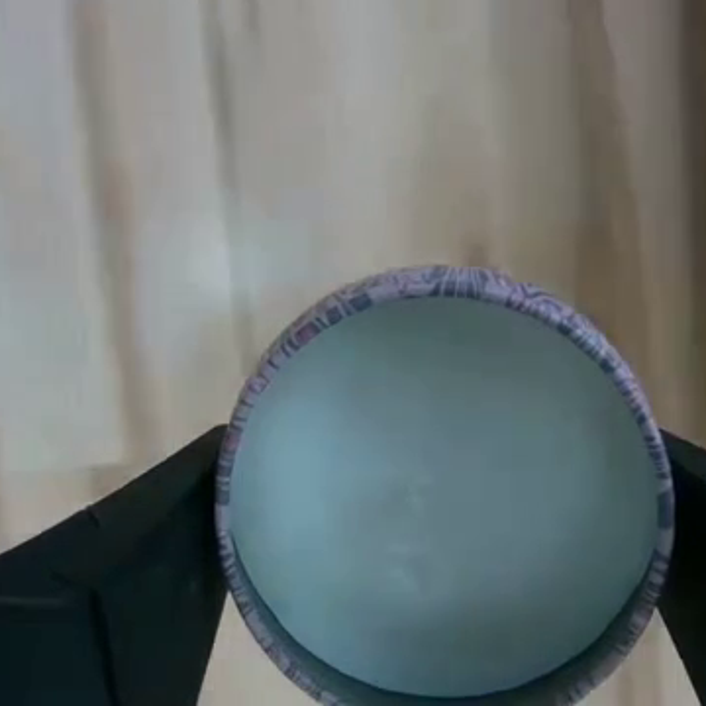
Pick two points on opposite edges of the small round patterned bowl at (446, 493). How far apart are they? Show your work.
Physical size: about 5.8 cm
Edges: (218, 485), (669, 485)
Apparent size = 669 - 218 = 451 px
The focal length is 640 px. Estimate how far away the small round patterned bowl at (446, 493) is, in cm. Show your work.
Distance from the camera = focal length * physical size / apparent size = 640 * 5.8 / 451 = 8.2 cm
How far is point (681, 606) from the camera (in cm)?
8.7
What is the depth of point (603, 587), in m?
0.087
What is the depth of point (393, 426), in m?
0.089
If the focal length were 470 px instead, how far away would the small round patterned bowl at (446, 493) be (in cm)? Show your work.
Distance from the camera = focal length * physical size / apparent size = 470 * 5.8 / 451 = 6.0 cm
